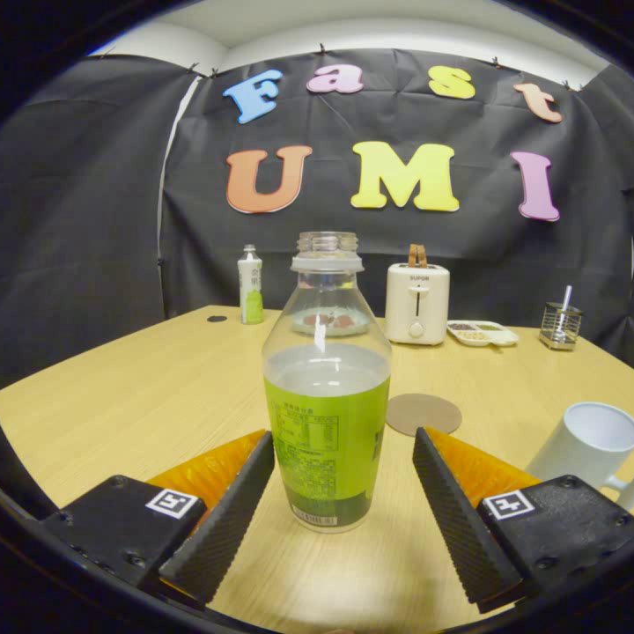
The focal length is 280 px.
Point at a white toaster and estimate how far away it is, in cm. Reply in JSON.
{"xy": [417, 303], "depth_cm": 52.1}
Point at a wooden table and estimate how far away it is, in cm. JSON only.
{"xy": [148, 396], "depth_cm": 28.5}
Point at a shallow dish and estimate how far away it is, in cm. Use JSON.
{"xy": [482, 332], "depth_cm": 58.6}
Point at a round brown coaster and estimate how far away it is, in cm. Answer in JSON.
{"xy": [424, 413], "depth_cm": 29.2}
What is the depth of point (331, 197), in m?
0.813
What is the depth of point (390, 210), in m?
0.800
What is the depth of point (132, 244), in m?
0.709
